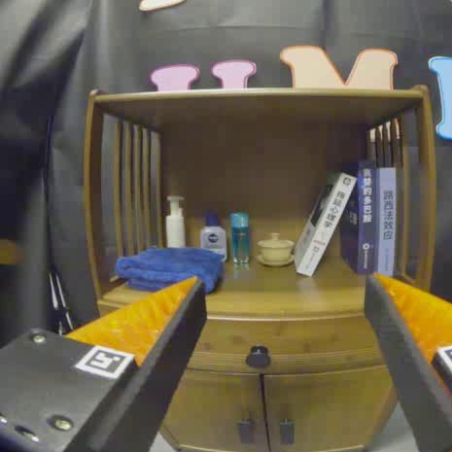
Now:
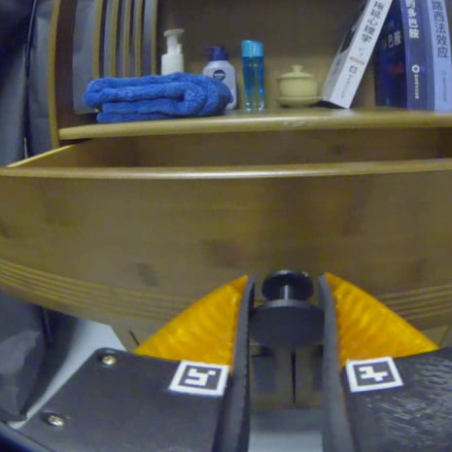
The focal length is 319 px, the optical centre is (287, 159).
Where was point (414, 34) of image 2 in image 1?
[367, 219]
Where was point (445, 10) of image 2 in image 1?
[395, 197]
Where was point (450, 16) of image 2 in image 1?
[398, 204]
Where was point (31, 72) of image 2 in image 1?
[50, 198]
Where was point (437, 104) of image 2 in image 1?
[380, 273]
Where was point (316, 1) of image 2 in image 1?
[295, 165]
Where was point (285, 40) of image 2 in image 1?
[267, 200]
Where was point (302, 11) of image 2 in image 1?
[283, 174]
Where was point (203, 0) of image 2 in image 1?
[200, 159]
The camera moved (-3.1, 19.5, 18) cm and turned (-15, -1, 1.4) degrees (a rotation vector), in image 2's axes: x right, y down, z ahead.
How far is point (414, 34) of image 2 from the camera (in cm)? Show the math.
In image 1: (367, 219)
Lens distortion: too large to triangulate
Depth ≈ 44.4 cm
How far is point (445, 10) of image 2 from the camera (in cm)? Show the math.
In image 1: (395, 197)
Lens distortion: too large to triangulate
Depth ≈ 40.7 cm
